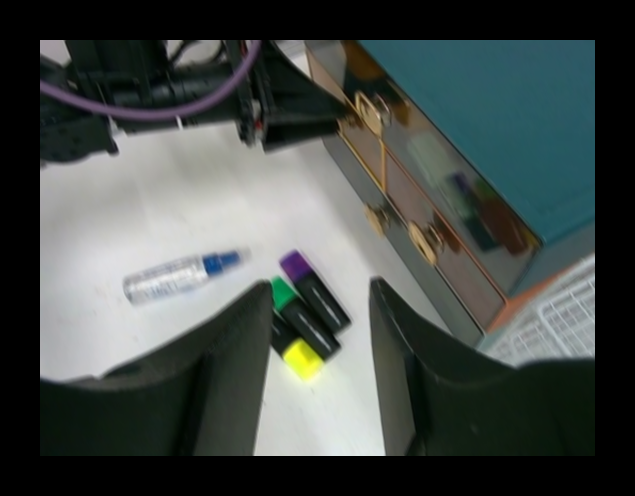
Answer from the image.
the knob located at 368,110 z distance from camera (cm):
31.8
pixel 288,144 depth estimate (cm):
43.8
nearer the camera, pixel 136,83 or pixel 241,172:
pixel 136,83
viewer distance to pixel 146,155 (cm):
60.3
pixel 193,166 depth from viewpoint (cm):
57.9
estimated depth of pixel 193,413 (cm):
6.8
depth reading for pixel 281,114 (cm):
36.9
